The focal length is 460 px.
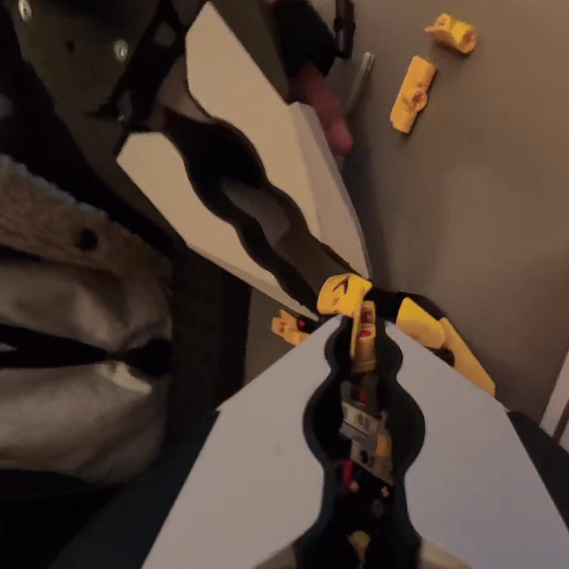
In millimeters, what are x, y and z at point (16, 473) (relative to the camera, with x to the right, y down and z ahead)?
(-179, 135, 333)

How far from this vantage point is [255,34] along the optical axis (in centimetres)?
16.9

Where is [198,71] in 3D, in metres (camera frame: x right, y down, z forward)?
(-0.026, -0.069, 0.183)

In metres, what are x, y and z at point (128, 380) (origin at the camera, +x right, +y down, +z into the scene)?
(-0.120, 0.083, 0.386)

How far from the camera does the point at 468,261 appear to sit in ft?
0.512

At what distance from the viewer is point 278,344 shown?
29.3 cm

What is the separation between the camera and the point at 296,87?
17.0cm

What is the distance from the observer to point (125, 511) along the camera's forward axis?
0.074m

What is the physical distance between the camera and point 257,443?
3.38 inches

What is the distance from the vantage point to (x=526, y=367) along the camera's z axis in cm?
12.9

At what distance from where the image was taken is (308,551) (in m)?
0.063

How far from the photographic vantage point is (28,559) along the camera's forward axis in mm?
301
